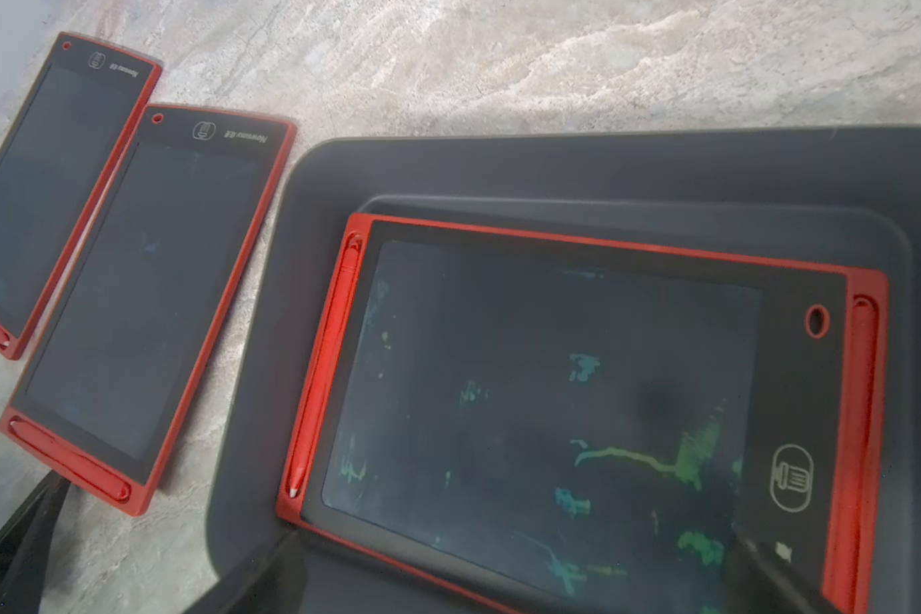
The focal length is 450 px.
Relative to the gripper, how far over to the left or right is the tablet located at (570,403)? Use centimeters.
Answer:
right: 2.0
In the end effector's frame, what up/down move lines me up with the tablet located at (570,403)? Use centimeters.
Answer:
down: 2.5
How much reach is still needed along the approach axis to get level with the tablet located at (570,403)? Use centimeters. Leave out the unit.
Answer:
8.0
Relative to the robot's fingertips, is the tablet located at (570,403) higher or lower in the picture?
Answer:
higher
